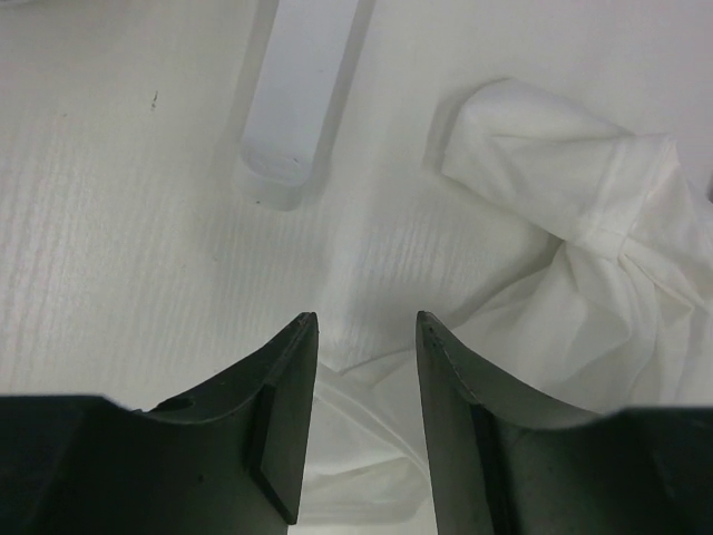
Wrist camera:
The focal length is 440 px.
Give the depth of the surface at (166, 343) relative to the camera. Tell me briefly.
19.2 cm or so.
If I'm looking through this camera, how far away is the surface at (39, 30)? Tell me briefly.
Approximately 16.3 cm.
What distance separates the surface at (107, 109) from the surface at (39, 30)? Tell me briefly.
It comes to 3.4 cm.
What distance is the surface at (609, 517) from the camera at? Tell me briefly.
Estimated at 3.7 cm.
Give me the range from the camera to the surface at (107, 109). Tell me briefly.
It's 17.2 cm away.
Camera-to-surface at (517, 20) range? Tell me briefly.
The depth is 20.5 cm.
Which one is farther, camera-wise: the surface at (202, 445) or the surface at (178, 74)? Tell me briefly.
The surface at (178, 74) is more distant.
